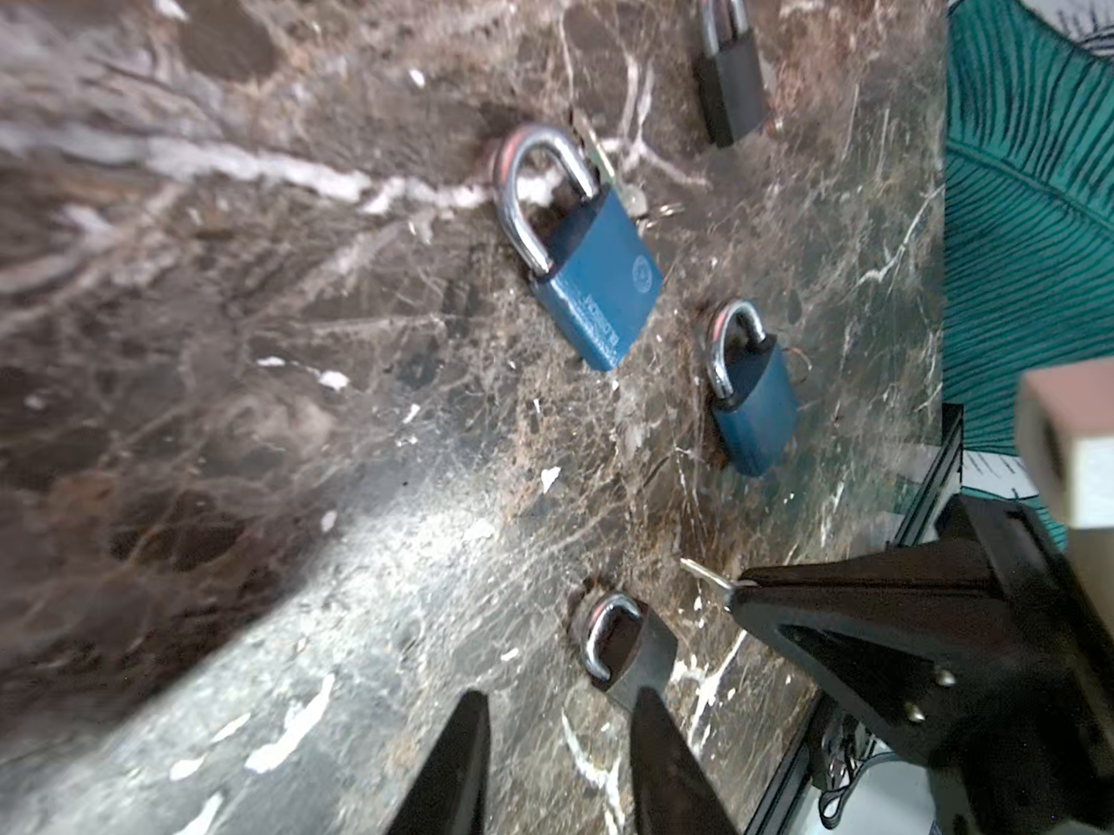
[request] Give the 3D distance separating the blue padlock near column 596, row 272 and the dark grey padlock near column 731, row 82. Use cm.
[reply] 9.9
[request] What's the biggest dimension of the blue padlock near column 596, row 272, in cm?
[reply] 6.2
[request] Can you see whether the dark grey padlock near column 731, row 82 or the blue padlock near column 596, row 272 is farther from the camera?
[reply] dark grey padlock
